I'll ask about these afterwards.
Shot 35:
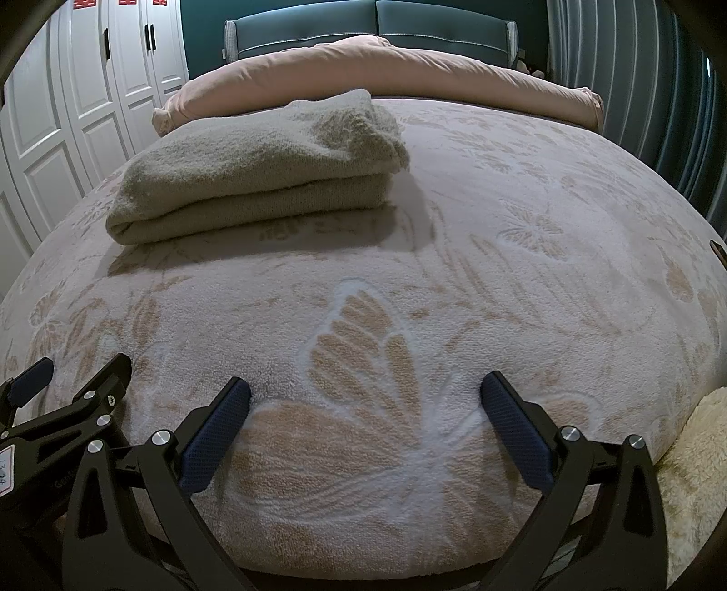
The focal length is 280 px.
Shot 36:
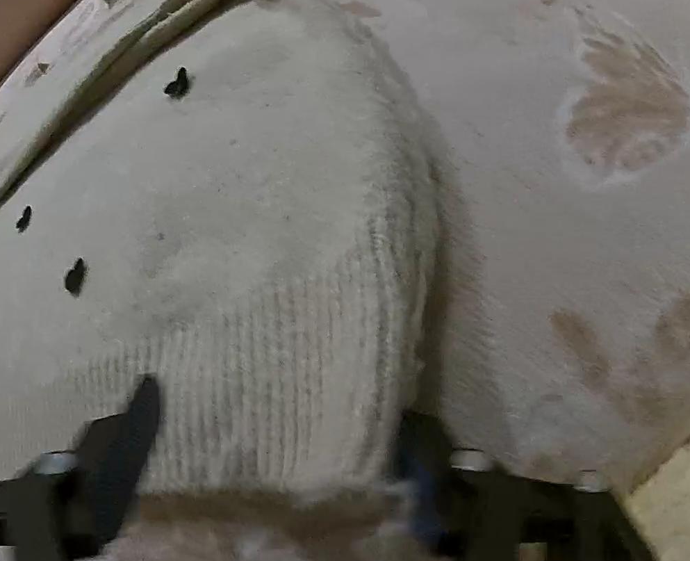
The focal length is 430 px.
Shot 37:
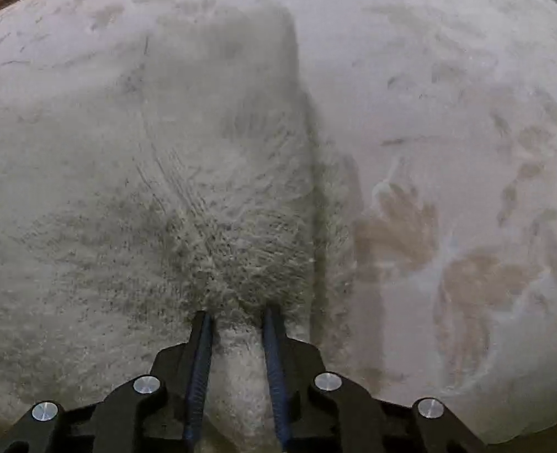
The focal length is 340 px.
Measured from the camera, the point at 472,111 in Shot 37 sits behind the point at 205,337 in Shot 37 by 128 mm.
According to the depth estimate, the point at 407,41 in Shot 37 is 276 mm from the camera.
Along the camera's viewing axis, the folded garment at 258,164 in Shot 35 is 157 mm out.
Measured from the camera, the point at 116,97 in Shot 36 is 248 mm away.
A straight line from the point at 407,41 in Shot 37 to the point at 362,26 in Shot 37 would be 47 mm long.
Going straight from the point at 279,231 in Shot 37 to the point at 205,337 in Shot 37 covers 44 mm.
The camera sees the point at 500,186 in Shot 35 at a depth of 219 mm.
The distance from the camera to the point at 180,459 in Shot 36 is 124 mm.
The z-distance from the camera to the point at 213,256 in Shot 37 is 113 mm.
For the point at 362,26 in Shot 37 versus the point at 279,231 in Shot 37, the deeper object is the point at 362,26 in Shot 37.
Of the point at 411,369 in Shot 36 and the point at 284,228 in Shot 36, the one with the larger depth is the point at 284,228 in Shot 36.
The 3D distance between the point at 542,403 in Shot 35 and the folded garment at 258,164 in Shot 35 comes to 202 mm.
